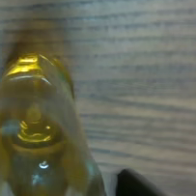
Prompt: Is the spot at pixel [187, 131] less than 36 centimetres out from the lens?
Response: yep

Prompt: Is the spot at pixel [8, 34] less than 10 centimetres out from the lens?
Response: nope

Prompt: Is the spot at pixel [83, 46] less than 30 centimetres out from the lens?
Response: yep

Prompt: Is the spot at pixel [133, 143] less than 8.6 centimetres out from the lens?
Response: nope

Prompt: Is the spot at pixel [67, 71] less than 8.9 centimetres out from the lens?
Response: nope

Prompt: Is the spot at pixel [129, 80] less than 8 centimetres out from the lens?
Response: nope

